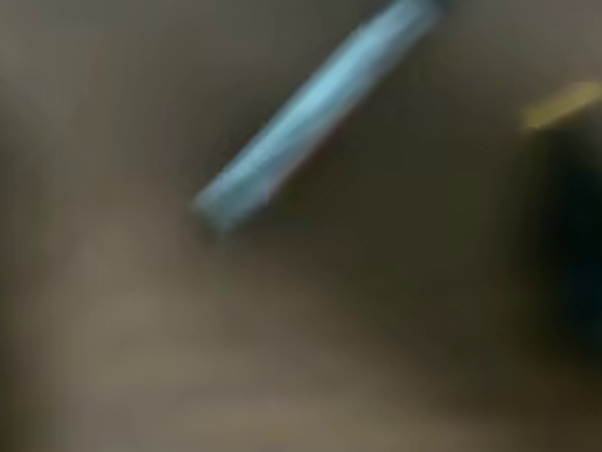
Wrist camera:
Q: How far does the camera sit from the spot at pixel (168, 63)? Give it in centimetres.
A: approximately 33.0 cm
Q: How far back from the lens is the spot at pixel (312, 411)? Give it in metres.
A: approximately 0.302 m
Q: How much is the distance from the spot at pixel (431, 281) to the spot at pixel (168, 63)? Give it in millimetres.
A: approximately 118 mm
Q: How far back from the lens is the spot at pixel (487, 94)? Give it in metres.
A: approximately 0.345 m
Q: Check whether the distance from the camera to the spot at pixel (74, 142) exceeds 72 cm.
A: no
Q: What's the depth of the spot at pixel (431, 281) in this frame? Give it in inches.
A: approximately 12.6 in
